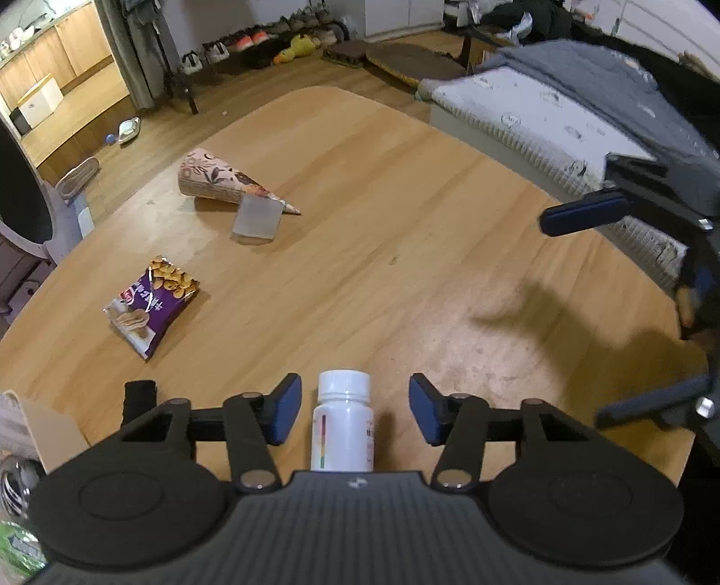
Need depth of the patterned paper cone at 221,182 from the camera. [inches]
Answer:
I'd estimate 10.0 in.
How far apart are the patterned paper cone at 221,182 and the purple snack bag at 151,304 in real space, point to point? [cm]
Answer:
I'd say 11.6 cm.
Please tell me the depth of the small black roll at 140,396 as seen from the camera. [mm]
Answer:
That's 186 mm.
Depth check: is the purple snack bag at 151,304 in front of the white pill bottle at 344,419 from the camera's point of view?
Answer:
No.
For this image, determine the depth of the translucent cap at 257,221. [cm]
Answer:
Around 25.2 cm.
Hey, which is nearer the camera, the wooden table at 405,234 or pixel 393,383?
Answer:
It's pixel 393,383.
